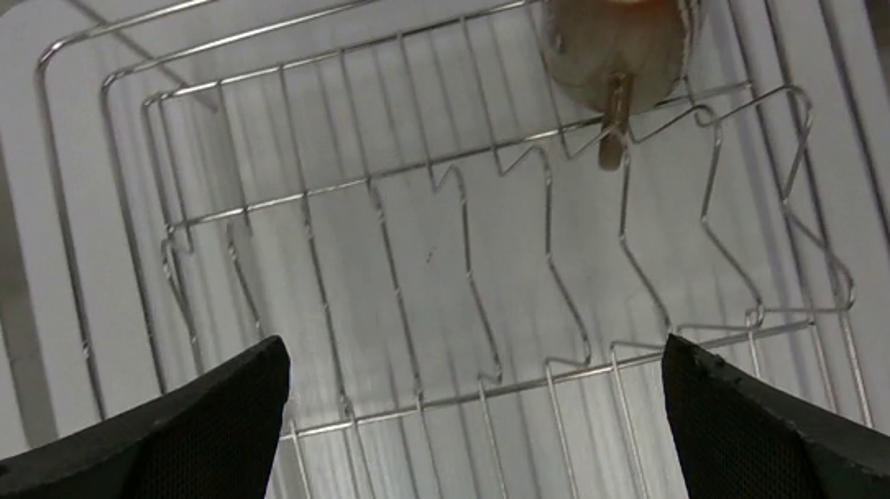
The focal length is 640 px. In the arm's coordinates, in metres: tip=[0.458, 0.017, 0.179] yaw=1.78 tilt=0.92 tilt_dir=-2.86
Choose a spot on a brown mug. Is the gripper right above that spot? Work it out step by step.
Brown mug: at (623, 4)
Where the gripper would land: (505, 319)
Error right in the image ≈ 0.042 m
Error up in the image ≈ 0.102 m
Image right, in the arm's axes = (cos(yaw), sin(yaw)) = (cos(1.78), sin(1.78)) = (-0.208, 0.978)
Image up, in the arm's axes = (-sin(yaw), cos(yaw)) = (-0.978, -0.208)
Move = error right × image right + error up × image up = 0.042 × (-0.208, 0.978) + 0.102 × (-0.978, -0.208) = (-0.108, 0.020) m
Target = tip + move = (0.458, 0.017) + (-0.108, 0.020) = (0.350, 0.037) m
Length of the move = √((-0.108)² + 0.020²) = 0.110 m
Lined up (within 0.02 m)? 0.110 ≥ 0.02, so no
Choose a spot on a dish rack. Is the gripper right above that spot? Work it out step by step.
Dish rack: at (357, 176)
Where the gripper would land: (505, 319)
Error right in the image ≈ -0.074 m
Error up in the image ≈ 0.071 m
Image right, in the arm's axes = (cos(yaw), sin(yaw)) = (cos(1.78), sin(1.78)) = (-0.208, 0.978)
Image up, in the arm's axes = (-sin(yaw), cos(yaw)) = (-0.978, -0.208)
Move = error right × image right + error up × image up = -0.074 × (-0.208, 0.978) + 0.071 × (-0.978, -0.208) = (-0.054, -0.087) m
Target = tip + move = (0.458, 0.017) + (-0.054, -0.087) = (0.404, -0.070) m
Length of the move = √((-0.054)² + (-0.087)²) = 0.102 m
Lined up (within 0.02 m)? 0.102 ≥ 0.02, so no
